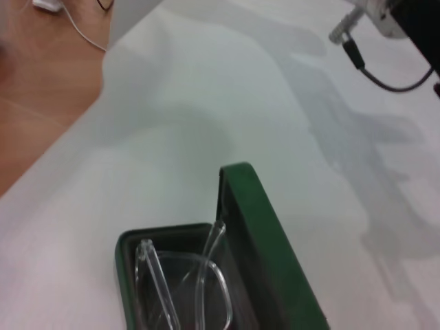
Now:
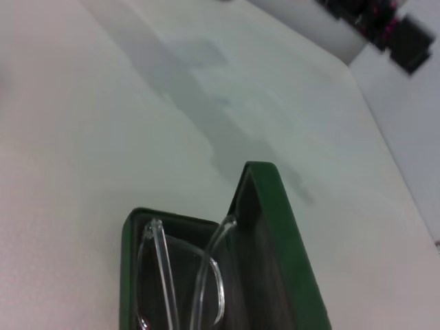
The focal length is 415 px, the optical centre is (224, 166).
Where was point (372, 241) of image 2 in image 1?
out of view
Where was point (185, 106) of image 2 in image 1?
[376, 164]
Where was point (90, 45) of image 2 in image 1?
[293, 109]
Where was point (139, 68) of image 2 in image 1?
[333, 128]
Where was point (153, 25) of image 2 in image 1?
[347, 85]
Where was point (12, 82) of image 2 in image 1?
[236, 146]
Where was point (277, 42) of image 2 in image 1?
out of view
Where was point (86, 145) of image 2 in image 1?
[289, 201]
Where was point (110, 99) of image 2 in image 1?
[309, 159]
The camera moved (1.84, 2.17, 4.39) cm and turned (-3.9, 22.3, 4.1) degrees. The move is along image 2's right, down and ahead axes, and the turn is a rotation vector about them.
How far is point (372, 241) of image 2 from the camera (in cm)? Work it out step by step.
In image 1: out of view, so can't triangulate
Estimated depth: about 43.2 cm
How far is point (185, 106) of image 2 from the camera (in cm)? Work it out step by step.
In image 1: (376, 164)
Lens distortion: small
With the camera's turn undone = (376, 164) rotated by (3.9, -22.3, -4.1) degrees = (207, 132)
Parallax in y = 132 - 106 = 26 px
Pixels from centre = 132 - 166 = -34 px
Depth = (focal length * move down - pixels from centre * move ahead) / parallax = (415 * 2.17 - (-34) * 4.39) / 26 = (900.55 - (-149.26)) / 26 = 1049.81 / 26 = 40.4 cm
